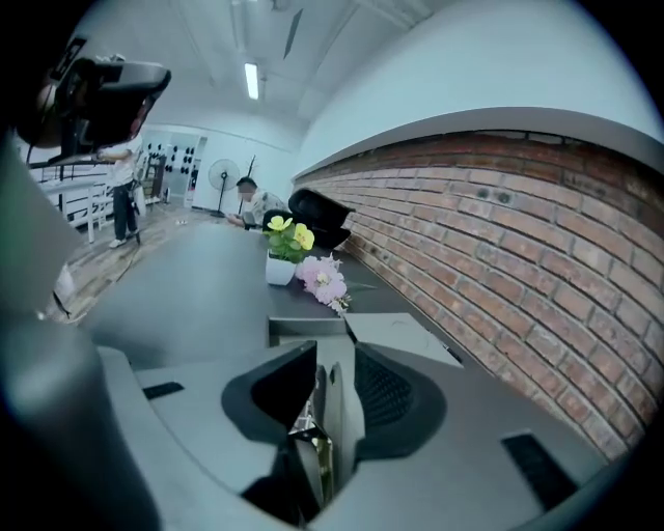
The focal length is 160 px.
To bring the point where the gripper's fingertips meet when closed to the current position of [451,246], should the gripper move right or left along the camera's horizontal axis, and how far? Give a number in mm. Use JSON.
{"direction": "right", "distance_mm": 379}

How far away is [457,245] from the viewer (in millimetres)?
411

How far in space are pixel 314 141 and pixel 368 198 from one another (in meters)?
1.900

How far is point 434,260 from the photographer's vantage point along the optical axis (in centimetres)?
47.5

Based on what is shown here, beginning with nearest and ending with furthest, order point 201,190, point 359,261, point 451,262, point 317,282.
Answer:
point 317,282 < point 451,262 < point 359,261 < point 201,190

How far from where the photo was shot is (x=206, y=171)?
110.48 inches

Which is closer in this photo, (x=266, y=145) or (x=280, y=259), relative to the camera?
(x=280, y=259)

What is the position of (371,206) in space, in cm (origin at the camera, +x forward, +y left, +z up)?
(82.1, -20.9, 32.2)

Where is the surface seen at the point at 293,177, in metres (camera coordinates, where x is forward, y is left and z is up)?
(3.212, 0.926, 1.976)

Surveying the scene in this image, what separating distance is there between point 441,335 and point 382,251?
43.0cm

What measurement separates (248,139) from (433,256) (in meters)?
4.486

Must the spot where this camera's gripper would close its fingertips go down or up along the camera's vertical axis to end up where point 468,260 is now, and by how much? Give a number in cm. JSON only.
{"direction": "up", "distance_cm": 6.6}

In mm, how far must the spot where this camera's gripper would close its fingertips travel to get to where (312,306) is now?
232

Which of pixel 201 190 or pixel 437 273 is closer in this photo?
pixel 437 273

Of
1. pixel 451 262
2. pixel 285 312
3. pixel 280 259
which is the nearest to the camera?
pixel 285 312

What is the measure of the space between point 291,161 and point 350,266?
3926 millimetres

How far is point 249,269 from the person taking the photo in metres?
0.373

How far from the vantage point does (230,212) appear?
340.8 cm

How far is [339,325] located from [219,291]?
23.4cm

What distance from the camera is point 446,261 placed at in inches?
17.14

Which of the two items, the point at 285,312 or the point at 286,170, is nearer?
the point at 285,312

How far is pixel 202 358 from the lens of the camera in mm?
140

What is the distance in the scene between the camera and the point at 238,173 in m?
3.067

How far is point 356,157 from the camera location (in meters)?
1.053

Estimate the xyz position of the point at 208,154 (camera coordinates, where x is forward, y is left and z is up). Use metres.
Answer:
(2.651, 3.004, 2.654)

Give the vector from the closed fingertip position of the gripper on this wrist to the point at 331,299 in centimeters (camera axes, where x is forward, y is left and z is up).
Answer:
(23.2, -0.1, -2.2)

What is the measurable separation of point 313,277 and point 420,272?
0.385m
